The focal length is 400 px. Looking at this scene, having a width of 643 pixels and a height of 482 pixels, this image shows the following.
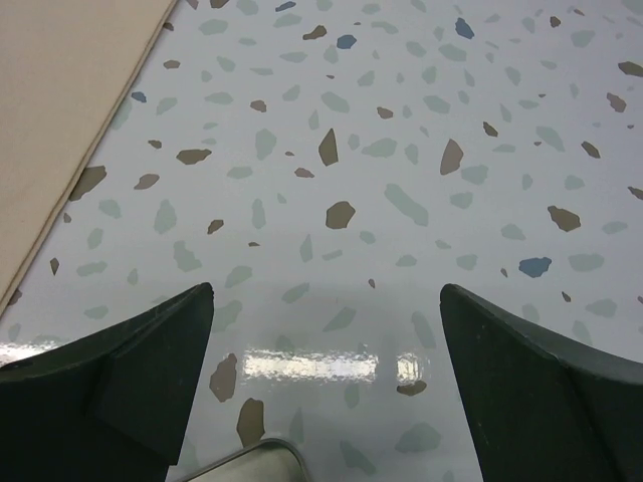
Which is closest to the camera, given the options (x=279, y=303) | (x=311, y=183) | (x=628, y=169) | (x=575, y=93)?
(x=279, y=303)

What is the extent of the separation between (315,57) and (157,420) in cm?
24.5

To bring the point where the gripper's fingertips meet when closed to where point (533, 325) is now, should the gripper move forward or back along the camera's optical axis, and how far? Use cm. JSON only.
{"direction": "back", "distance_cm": 4.7}

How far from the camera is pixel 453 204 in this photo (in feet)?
0.751

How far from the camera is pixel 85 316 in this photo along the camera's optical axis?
18.7cm

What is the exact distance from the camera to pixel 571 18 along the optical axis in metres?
0.309

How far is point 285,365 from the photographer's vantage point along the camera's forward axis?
0.609ft

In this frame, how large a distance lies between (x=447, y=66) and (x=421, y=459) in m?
0.247

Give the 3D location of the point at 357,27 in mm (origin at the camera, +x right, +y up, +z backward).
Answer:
(20, 160, -285)

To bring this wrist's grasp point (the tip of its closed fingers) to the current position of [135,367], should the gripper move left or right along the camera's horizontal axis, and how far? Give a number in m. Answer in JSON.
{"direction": "left", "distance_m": 0.044}

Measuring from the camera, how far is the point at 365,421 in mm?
178

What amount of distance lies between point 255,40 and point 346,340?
0.213 meters

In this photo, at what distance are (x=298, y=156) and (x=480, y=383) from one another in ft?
0.542

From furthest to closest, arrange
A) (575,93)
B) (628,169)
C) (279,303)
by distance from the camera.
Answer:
(575,93)
(628,169)
(279,303)

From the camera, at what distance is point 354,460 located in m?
0.171

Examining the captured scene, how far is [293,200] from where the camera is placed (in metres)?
0.222

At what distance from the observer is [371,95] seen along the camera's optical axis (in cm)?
25.9

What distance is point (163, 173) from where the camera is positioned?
0.729 ft

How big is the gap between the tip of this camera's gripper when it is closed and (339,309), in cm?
5.1

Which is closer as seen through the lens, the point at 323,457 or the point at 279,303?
the point at 323,457

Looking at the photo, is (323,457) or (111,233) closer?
(323,457)

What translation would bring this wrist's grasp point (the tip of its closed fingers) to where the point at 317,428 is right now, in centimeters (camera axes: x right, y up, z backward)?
(-0.4, -6.3, -2.6)

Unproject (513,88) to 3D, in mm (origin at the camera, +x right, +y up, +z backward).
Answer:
(128, 110, -272)

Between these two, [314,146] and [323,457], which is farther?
[314,146]

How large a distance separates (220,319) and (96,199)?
0.097 metres

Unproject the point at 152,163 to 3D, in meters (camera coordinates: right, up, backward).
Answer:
(-0.101, 0.048, -0.224)
